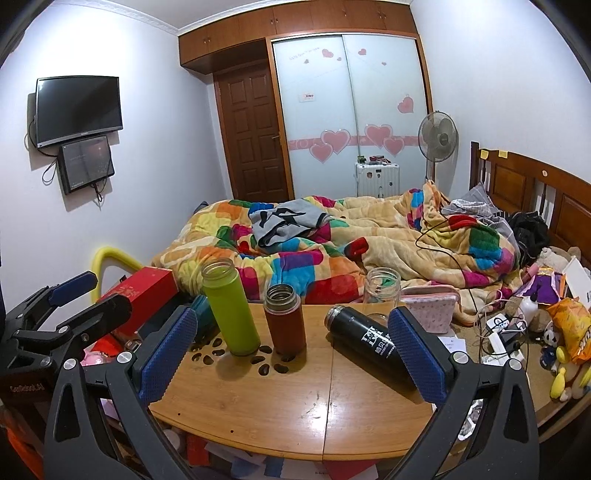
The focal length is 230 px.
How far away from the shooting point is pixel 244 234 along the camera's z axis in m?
1.133

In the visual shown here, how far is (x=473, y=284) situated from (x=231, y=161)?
2.953m

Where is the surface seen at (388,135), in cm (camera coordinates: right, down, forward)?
(97.7, -108.6, 192.5)

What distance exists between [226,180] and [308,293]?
2692mm

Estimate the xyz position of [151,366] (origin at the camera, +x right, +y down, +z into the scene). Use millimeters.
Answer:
(-53, 47, 67)

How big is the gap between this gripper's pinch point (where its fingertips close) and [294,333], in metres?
0.251

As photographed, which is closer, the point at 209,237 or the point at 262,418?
the point at 262,418

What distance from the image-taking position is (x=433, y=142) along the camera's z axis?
1409mm

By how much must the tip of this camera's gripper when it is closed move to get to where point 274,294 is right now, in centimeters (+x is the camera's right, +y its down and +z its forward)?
(-2.6, 4.1, 22.3)

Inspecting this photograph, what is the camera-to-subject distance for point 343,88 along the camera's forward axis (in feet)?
5.869

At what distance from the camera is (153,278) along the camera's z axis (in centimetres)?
67.5

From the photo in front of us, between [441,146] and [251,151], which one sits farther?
[251,151]

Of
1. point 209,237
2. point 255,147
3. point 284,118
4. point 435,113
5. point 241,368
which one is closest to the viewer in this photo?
point 241,368

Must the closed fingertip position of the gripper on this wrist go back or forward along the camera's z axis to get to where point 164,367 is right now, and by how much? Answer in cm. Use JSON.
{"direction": "back", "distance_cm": 5.3}

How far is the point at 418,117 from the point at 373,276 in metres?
2.233

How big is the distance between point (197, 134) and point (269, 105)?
0.944 meters

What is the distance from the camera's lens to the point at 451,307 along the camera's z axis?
1.635 feet

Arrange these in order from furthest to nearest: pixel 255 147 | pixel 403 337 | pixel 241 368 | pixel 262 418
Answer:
pixel 255 147
pixel 241 368
pixel 262 418
pixel 403 337

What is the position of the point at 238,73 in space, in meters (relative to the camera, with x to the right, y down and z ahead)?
(-0.672, -2.219, 2.283)

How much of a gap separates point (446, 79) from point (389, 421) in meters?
2.302

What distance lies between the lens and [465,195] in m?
1.241

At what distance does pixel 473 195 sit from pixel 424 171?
964mm

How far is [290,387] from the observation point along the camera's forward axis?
31.6cm

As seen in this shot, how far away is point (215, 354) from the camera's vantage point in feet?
1.299

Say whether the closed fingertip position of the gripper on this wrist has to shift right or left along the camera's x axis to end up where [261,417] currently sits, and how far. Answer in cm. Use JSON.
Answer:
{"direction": "left", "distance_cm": 4.4}

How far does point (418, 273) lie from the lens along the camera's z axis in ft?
2.206

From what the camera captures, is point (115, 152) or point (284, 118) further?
point (284, 118)
